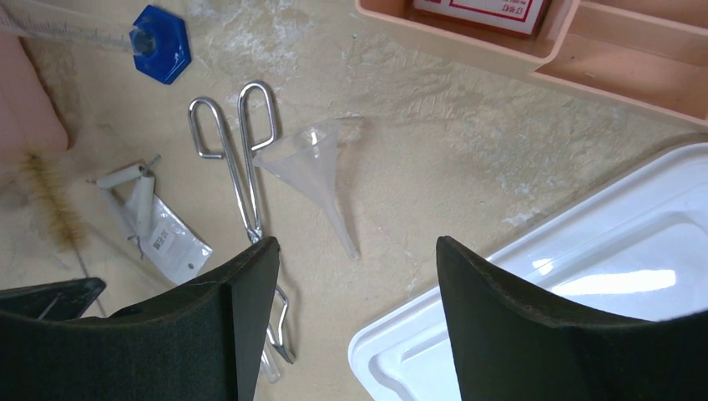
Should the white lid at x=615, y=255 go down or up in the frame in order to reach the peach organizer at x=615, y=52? up
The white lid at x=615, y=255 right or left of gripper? right
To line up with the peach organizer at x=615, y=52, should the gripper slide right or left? right
